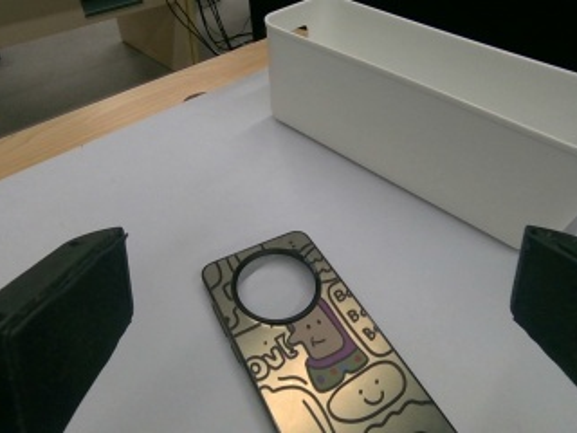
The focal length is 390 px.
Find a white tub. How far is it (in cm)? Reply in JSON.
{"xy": [500, 134], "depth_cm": 23.7}
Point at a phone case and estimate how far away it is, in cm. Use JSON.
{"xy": [336, 383], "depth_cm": 20.3}
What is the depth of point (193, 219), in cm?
29.5
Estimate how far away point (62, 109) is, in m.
1.509
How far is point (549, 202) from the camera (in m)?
0.241
